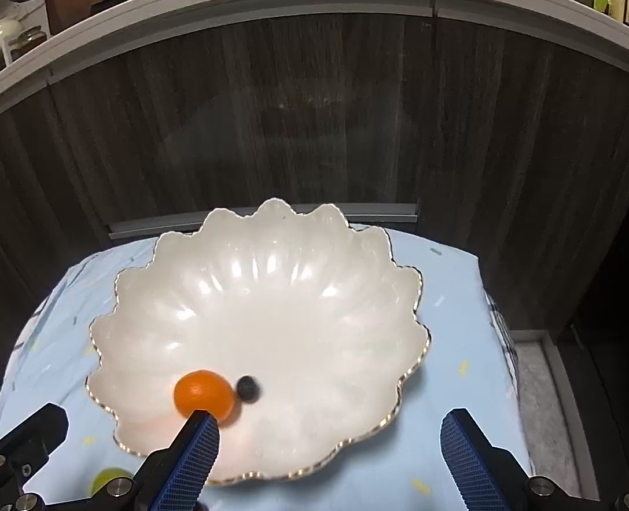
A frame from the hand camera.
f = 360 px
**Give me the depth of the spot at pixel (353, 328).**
approximately 32.2 centimetres

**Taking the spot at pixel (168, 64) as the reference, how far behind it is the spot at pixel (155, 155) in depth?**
approximately 9.8 centimetres

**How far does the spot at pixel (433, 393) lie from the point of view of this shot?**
approximately 26.9 centimetres

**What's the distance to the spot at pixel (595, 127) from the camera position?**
approximately 42.6 centimetres

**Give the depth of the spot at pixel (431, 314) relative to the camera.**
approximately 33.1 centimetres

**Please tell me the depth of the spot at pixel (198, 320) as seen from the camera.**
approximately 35.0 centimetres

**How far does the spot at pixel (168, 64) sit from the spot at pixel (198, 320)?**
approximately 37.2 centimetres

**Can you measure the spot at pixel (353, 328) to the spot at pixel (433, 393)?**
approximately 9.4 centimetres

